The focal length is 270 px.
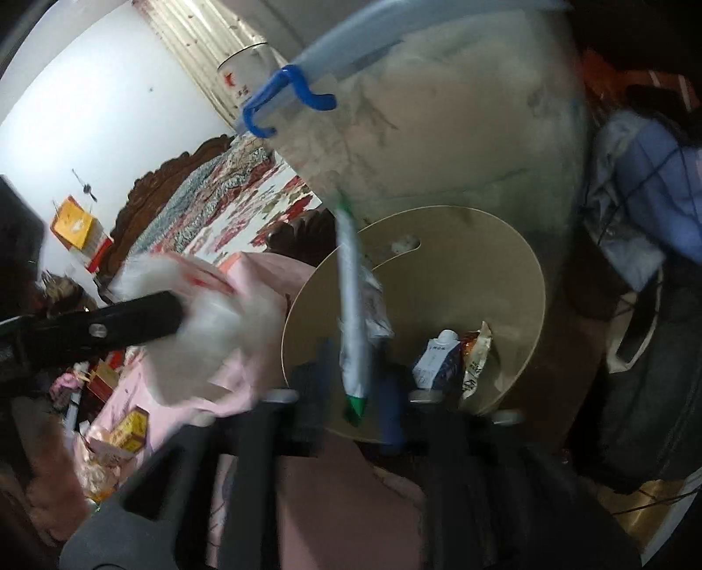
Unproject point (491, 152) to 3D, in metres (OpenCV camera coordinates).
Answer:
(0.102, -0.094, 0.161)

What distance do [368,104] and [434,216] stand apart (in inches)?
4.78

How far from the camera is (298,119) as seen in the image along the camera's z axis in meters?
0.267

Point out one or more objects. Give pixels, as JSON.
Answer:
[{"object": "carton", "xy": [437, 358]}, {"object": "green-white packet", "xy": [351, 307]}]

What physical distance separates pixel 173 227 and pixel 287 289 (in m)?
1.550

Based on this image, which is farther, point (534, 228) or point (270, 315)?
point (270, 315)

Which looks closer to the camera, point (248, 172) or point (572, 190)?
point (572, 190)

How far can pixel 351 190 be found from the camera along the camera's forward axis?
0.340 m

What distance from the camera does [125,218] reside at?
64.72 inches

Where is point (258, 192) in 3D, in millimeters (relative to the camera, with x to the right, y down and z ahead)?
(-388, -375, 1052)

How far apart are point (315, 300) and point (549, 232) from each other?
9.58 inches

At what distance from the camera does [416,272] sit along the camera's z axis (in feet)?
0.971

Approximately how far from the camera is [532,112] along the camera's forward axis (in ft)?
0.389

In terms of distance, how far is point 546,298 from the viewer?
130 mm

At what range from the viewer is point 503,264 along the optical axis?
0.203m

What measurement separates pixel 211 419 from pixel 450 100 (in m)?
0.212

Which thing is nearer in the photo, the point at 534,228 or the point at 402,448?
the point at 402,448

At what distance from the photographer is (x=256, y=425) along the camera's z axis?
2.66 inches
